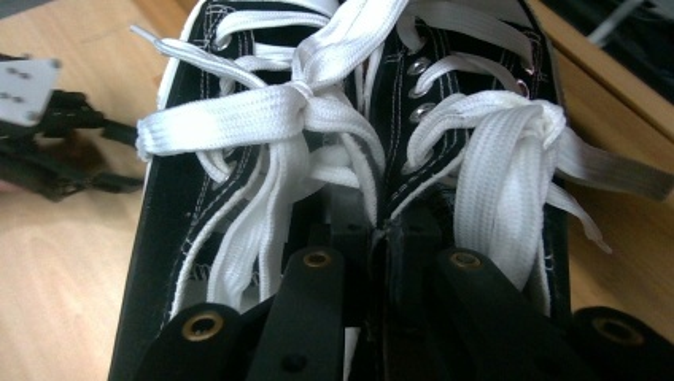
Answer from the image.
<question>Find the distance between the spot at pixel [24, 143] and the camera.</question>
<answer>276 millimetres.</answer>
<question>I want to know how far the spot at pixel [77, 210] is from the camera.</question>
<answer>338 millimetres.</answer>
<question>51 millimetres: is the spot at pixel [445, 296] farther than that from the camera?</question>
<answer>Yes.</answer>
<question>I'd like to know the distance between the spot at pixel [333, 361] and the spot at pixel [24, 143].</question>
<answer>343 millimetres.</answer>
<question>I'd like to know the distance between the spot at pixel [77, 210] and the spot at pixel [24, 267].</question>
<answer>63 millimetres.</answer>
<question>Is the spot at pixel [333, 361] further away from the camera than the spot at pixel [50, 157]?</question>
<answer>No.</answer>
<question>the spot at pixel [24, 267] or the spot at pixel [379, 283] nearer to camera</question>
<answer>The spot at pixel [379, 283].</answer>
